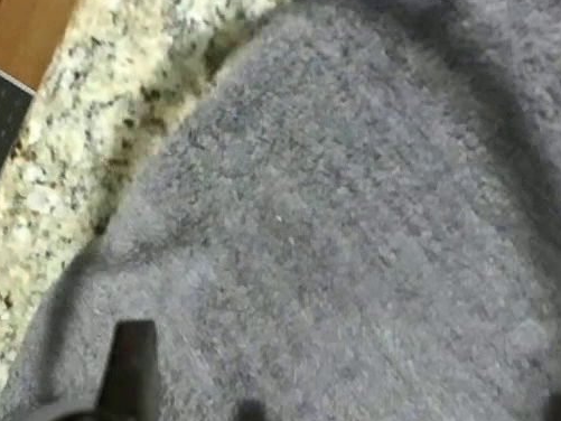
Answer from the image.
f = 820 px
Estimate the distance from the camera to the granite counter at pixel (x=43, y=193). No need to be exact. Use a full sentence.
Relative to the camera, the granite counter at pixel (x=43, y=193) sits at a depth of 329 millimetres.
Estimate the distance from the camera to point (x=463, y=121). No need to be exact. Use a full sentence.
Relative to the camera, point (x=463, y=121) sits at a depth of 290 millimetres.
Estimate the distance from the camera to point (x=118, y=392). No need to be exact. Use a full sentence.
Relative to the camera, point (x=118, y=392) sits at a depth of 126 millimetres.
